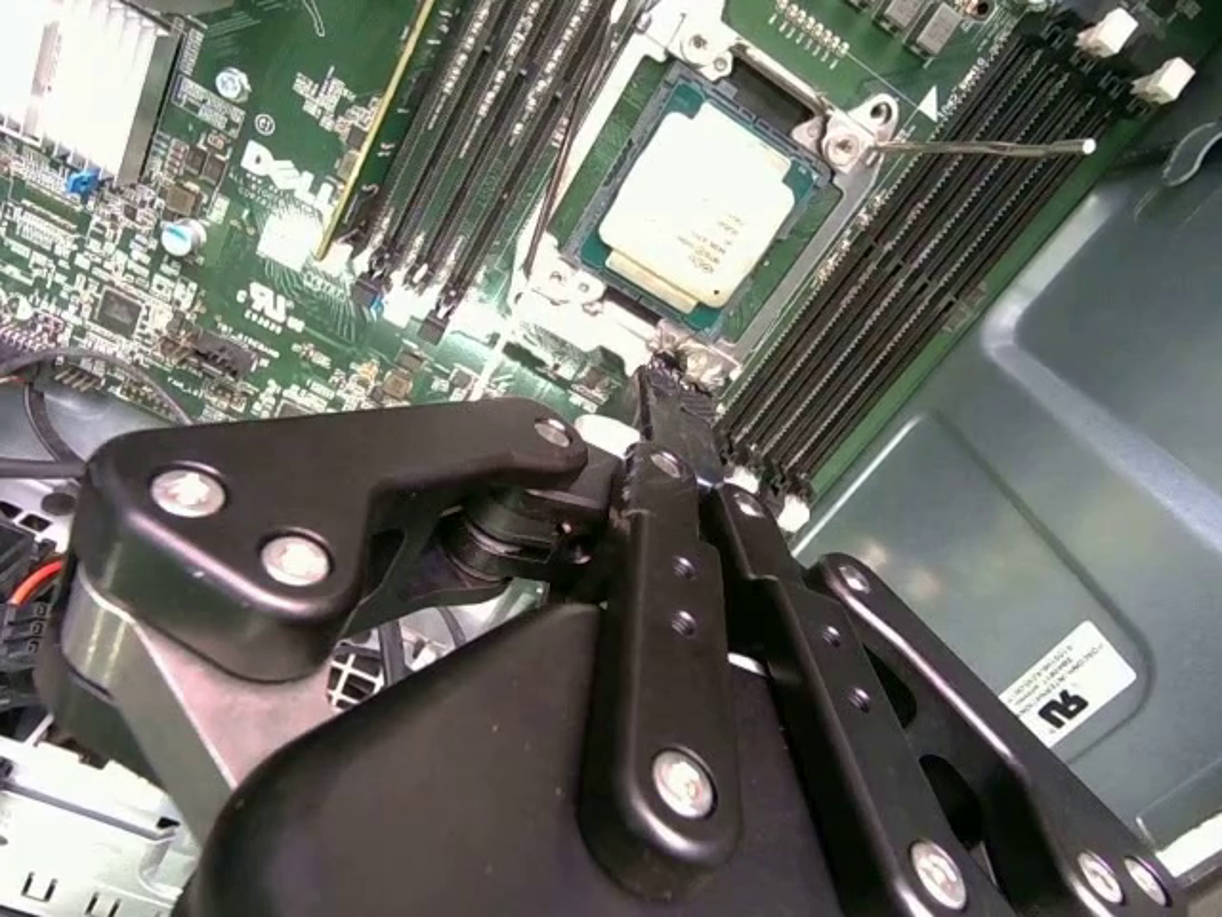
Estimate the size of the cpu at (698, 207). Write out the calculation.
Physical size: about 4.5 cm
Endpoints: (652, 275), (751, 132)
Size in pixels = sqrt((751 - 652)^2 + (275 - 132)^2) = 174 px
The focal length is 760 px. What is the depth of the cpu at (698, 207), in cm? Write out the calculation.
Depth = focal length * physical size / size in pixels = 760 * 4.5 / 174 = 19.7 cm
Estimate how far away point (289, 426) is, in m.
0.085
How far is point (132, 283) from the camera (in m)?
0.220
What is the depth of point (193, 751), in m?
0.061
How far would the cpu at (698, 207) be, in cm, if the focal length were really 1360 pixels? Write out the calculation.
Depth = focal length * physical size / size in pixels = 1360 * 4.5 / 174 = 35.2 cm
